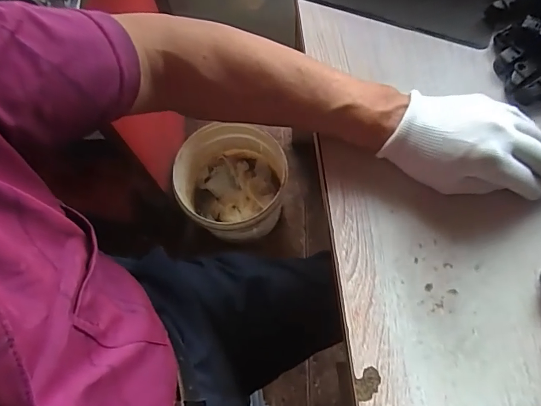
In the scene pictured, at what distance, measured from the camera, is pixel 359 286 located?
381 mm

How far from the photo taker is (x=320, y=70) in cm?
38.3

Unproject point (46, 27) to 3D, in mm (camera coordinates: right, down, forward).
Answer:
(-151, -119, 290)

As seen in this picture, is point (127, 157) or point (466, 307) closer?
point (466, 307)

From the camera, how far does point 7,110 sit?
0.897 ft

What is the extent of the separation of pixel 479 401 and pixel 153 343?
271 millimetres

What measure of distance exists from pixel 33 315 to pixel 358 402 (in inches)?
9.93

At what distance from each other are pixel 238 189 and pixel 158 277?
2.214 ft

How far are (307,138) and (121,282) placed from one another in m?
0.90

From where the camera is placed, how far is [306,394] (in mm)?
1031

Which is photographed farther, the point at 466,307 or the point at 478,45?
the point at 478,45

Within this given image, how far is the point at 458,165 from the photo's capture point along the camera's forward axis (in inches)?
14.26

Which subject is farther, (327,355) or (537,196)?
(327,355)

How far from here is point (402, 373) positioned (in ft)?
1.17

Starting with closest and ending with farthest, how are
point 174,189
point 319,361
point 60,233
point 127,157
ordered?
point 60,233
point 127,157
point 174,189
point 319,361

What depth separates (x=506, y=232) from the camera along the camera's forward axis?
1.286 ft

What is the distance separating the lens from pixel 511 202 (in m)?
0.40

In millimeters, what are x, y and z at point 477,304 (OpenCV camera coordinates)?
(178, 87, 369)

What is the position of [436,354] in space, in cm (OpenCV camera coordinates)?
(13.9, 12.6, 35.8)

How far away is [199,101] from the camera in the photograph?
0.38m

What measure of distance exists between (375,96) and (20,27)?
0.905 ft

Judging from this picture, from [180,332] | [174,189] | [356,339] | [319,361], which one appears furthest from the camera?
[319,361]

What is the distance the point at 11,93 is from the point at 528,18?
1.510 ft
